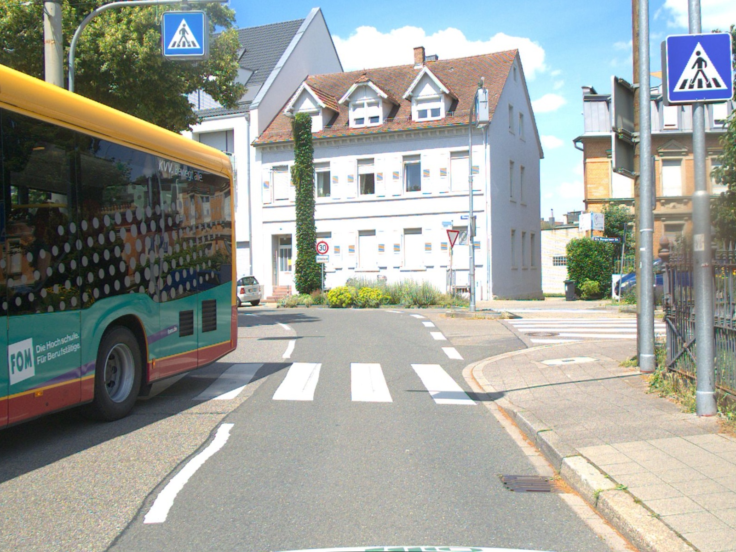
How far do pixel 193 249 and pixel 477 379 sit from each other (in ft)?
14.5

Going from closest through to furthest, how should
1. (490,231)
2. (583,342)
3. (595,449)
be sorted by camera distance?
(595,449) < (583,342) < (490,231)

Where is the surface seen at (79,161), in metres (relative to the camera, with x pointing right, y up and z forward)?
(-2.88, 1.09, 7.48)

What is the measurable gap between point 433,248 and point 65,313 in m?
31.5

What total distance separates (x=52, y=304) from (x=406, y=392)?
4634mm

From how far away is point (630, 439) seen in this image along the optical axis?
6249 mm

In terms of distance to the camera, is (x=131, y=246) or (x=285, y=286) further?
(x=285, y=286)

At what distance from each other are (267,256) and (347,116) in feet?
28.4

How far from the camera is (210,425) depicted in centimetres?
752

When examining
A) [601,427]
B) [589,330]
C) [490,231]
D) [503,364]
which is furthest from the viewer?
[490,231]

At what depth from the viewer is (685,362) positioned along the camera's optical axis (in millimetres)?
7584

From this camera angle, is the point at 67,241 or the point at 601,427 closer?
the point at 601,427

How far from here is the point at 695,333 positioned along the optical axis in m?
7.75

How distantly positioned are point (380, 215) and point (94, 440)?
3246 centimetres

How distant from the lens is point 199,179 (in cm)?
953

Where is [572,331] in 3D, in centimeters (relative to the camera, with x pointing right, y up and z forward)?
(469, -122, 1698)

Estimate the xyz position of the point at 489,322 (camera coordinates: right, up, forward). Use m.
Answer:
(3.19, -1.17, 19.43)

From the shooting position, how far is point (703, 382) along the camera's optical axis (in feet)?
24.9

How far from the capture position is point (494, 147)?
3743 cm

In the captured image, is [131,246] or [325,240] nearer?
[131,246]

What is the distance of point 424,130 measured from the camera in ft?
124

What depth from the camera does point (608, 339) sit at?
620 inches

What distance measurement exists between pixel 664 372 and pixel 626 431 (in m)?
3.42
